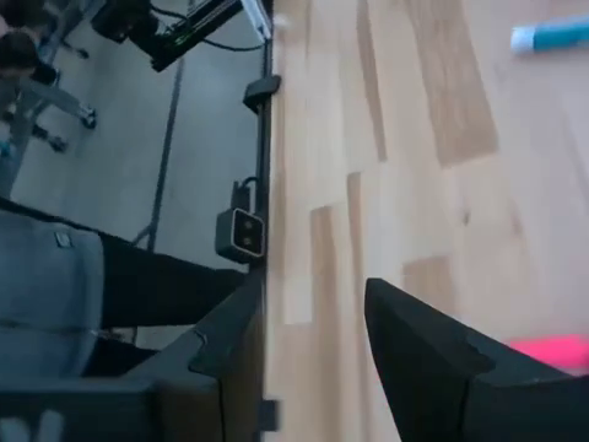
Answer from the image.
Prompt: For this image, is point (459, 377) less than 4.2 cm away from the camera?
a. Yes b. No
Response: b

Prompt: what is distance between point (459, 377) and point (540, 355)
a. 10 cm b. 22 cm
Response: b

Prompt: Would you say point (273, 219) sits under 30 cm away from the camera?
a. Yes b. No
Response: b

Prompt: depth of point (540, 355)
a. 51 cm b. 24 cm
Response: b

